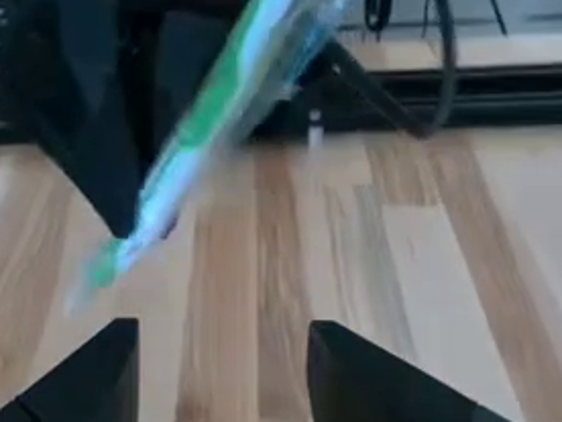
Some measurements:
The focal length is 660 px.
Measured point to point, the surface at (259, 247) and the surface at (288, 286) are 0.043 m apart.
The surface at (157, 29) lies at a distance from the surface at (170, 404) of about 0.211 m.
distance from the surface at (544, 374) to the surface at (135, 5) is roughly 0.288 m
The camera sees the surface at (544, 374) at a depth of 0.377 m.
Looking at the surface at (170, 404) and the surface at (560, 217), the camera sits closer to the surface at (170, 404).
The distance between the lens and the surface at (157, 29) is 0.219 m.
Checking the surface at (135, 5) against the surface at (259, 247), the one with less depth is the surface at (135, 5).
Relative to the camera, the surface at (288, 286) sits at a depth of 0.425 m.
